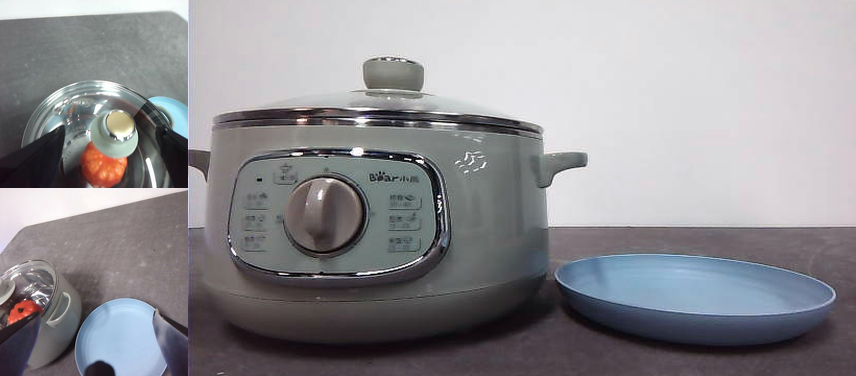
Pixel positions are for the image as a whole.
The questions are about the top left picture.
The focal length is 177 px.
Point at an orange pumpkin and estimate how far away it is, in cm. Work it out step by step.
Position in the image: (102, 170)
Edges: (80, 158), (122, 177)
Size in pixels = √((122 - 80)² + (177 - 158)²) = 46 px
Actual size ≈ 7.2 cm
Depth = focal length × actual size / size in pixels = 177 × 7.2 / 46 = 27.7 cm
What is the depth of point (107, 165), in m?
0.263
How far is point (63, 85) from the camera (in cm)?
49.0
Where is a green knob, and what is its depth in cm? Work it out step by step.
Position in the image: (118, 131)
Edges: (90, 137), (137, 130)
Size in pixels = √((137 - 90)² + (137 - 130)²) = 48 px
Actual size ≈ 6.4 cm
Depth = focal length × actual size / size in pixels = 177 × 6.4 / 48 = 23.6 cm
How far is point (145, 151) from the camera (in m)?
0.348
